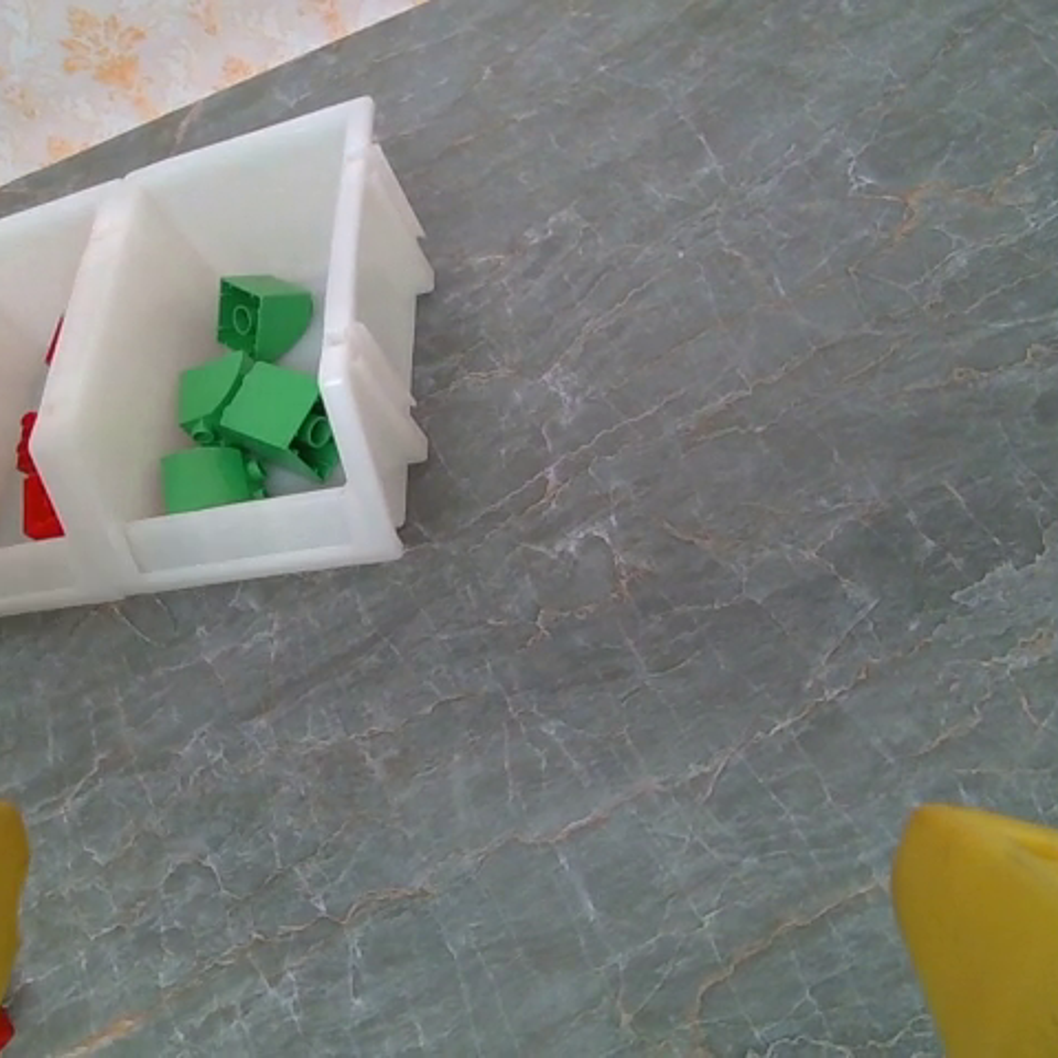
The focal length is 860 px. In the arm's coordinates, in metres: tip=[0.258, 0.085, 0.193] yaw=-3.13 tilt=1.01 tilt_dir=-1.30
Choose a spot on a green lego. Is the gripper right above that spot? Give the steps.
Green lego: at (263, 309)
Where the gripper would land: (706, 938)
Offset right in the picture ≈ -0.155 m
Offset up in the picture ≈ 0.255 m
Picture right, in the arm's axes = (cos(yaw), sin(yaw)) = (cos(-3.13), sin(-3.13)) = (-1.000, -0.012)
Picture up, in the arm's axes = (-sin(yaw), cos(yaw)) = (0.012, -1.000)
Move = offset right × picture right + offset up × picture up = -0.155 × (-1.000, -0.012) + 0.255 × (0.012, -1.000) = (0.158, -0.253) m
Target = tip + move = (0.258, 0.085) + (0.158, -0.253) = (0.416, -0.168) m
Distance to move = √(0.158² + (-0.253)²) = 0.298 m
Lined up (within 0.02 m)? 0.298 ≥ 0.02, so no
